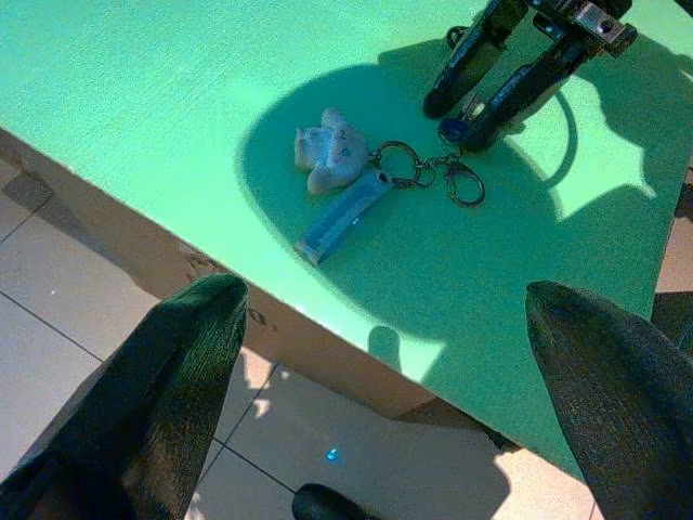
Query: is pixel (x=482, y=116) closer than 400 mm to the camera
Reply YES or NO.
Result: YES.
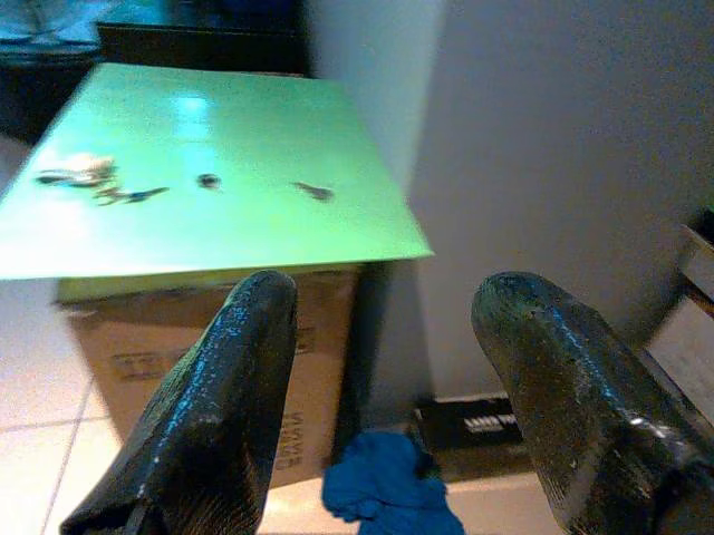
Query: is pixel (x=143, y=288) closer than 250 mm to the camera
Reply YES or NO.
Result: NO.
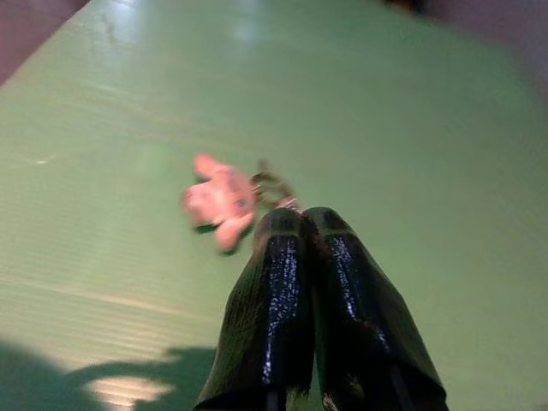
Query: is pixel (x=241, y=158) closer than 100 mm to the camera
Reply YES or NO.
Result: NO.
